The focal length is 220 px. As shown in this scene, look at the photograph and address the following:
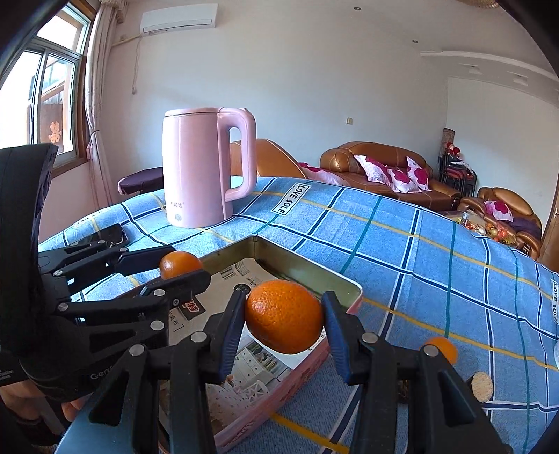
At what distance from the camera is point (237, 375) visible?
147 millimetres

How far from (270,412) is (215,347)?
0.090 meters

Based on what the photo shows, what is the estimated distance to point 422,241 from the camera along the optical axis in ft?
0.950

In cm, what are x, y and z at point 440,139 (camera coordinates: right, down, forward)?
(307.0, -195.6, 296.0)

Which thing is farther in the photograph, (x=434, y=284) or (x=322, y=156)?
(x=322, y=156)

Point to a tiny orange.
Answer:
[441,346]

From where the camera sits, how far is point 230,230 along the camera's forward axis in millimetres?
357

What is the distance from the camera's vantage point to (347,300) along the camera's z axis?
7.81 inches

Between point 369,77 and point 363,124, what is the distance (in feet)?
2.402

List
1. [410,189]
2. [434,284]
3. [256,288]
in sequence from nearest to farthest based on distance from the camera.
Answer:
[256,288] → [434,284] → [410,189]

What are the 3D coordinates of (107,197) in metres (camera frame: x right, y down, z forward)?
(-1.604, -0.396, 1.459)

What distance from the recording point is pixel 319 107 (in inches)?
84.20

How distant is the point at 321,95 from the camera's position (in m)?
2.074

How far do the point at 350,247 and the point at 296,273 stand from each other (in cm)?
11.3

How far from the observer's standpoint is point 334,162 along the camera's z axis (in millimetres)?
2219

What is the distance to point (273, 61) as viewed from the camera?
5.627ft

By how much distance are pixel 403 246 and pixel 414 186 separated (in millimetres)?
2418

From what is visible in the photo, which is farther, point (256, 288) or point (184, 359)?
point (256, 288)
